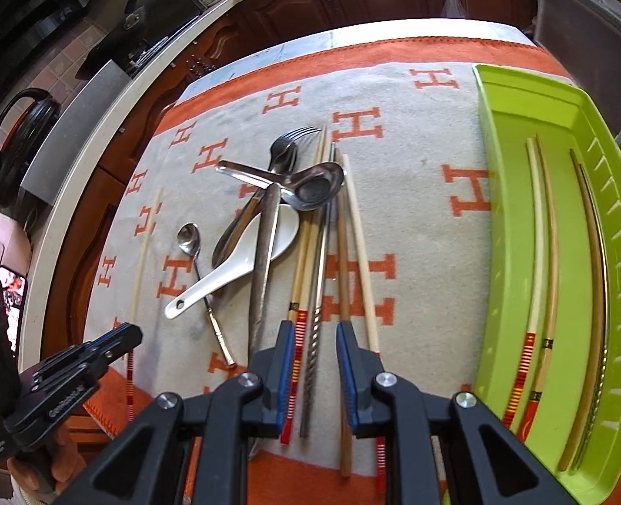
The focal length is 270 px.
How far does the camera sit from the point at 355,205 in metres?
0.184

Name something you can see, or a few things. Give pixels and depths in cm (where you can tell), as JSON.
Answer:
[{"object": "twisted metal chopstick", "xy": [314, 343], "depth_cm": 15.8}, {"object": "tray", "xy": [619, 230]}]

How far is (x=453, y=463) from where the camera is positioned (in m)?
0.050

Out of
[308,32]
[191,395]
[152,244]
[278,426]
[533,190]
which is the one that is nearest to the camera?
[278,426]

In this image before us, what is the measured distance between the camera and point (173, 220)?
0.876 ft

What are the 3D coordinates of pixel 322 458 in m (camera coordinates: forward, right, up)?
(0.130, 0.007, -0.128)

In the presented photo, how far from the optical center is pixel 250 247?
20.0cm

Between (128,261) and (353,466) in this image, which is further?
(128,261)

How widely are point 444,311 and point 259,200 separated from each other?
0.525 feet

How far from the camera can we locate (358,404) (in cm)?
7.1

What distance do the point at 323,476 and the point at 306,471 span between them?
0.012m

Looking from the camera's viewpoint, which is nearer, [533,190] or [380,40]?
[533,190]

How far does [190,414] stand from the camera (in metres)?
0.063

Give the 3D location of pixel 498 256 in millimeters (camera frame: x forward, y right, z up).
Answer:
(119, 103, -1)

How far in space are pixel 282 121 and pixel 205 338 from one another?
0.743 feet

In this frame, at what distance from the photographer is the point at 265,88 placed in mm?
309

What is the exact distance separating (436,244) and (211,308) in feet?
0.563

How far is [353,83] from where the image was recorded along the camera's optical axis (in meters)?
0.248
